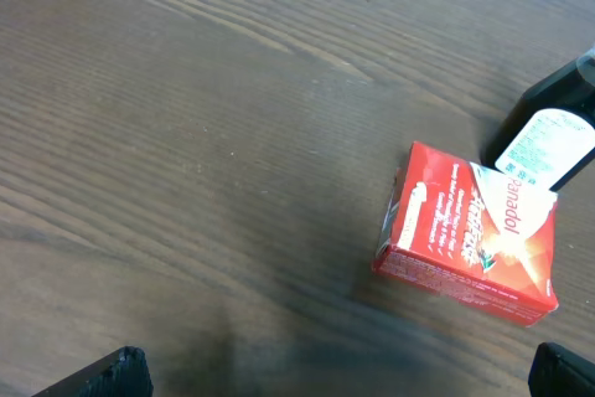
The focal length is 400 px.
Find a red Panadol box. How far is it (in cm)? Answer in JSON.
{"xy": [466, 241], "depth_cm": 19.5}
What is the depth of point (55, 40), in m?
0.255
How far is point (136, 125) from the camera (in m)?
0.233
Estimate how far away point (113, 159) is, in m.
0.219
